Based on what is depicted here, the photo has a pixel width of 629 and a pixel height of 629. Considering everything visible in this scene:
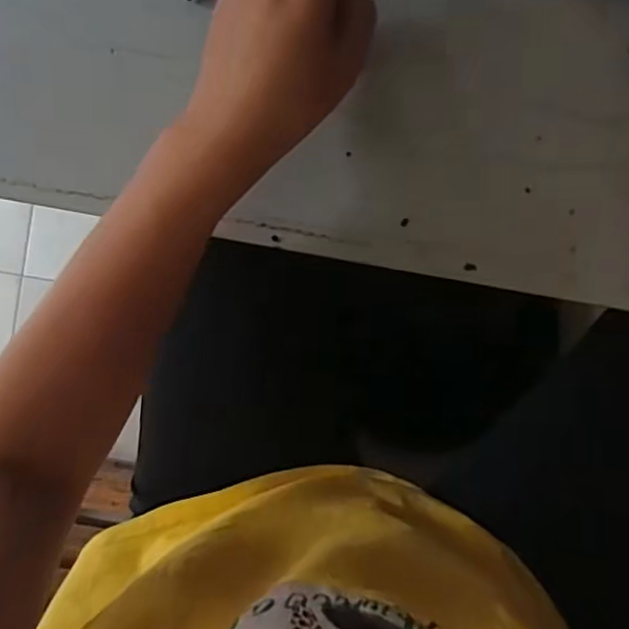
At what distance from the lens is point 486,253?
0.353 metres

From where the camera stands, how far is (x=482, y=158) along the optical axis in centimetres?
34.8

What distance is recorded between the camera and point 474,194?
35.1 centimetres

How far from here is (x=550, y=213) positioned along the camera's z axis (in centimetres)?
34.7

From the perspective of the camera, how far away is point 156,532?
1.576 feet

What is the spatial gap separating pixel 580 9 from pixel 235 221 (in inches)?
8.28

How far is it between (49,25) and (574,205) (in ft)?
1.030

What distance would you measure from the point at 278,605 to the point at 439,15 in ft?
0.968

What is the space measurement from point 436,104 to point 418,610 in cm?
25.1

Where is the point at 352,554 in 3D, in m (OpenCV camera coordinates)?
(0.018, 0.122, 0.361)

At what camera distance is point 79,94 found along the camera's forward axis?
0.370 meters

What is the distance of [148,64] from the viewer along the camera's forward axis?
362 millimetres

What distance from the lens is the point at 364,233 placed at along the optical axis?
35.8cm

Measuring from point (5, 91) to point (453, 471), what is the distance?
0.421 meters

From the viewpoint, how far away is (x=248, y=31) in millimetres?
269

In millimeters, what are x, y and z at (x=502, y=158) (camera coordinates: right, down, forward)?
(98, -85, 347)

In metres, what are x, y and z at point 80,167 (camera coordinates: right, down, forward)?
(-0.139, -0.090, 0.375)
